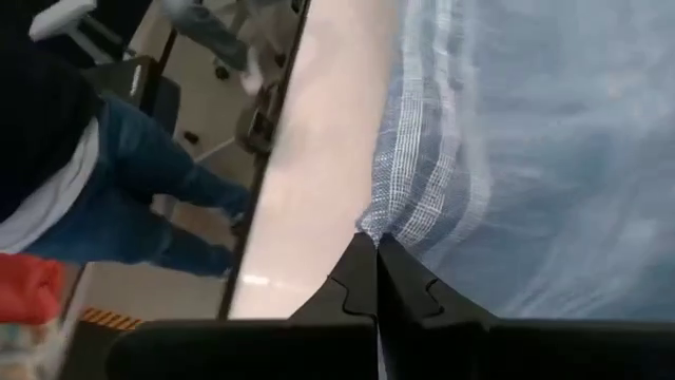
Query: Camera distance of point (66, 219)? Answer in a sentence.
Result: Measured from the camera, point (66, 219) is 28.5 in away.
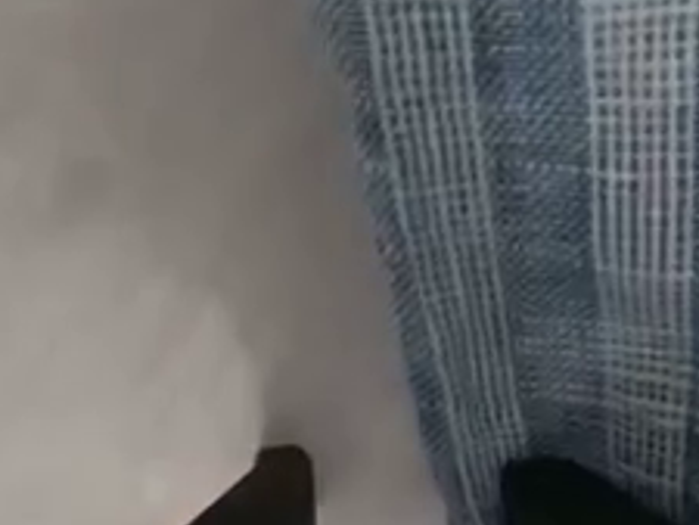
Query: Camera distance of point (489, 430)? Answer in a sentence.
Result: Measured from the camera, point (489, 430) is 4.1 in away.
